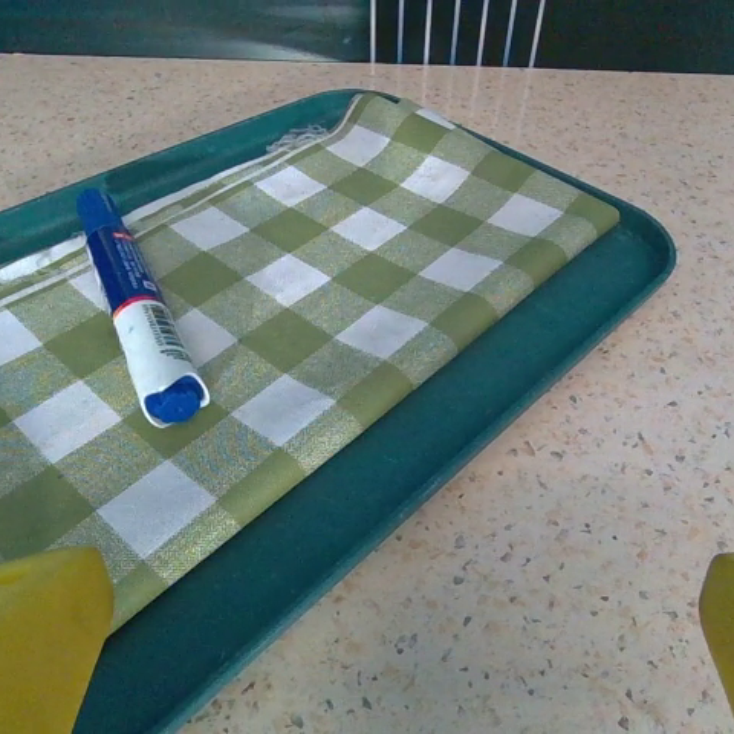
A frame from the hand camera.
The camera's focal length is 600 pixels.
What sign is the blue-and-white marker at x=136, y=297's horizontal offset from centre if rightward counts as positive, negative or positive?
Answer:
negative
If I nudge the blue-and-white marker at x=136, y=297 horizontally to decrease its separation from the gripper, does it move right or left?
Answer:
right
